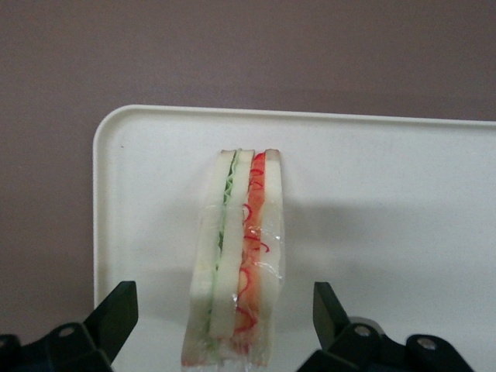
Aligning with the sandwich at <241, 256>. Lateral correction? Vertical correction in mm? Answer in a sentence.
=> Translate 7mm right and 16mm up.
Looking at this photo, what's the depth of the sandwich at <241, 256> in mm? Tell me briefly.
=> Depth: 163mm.
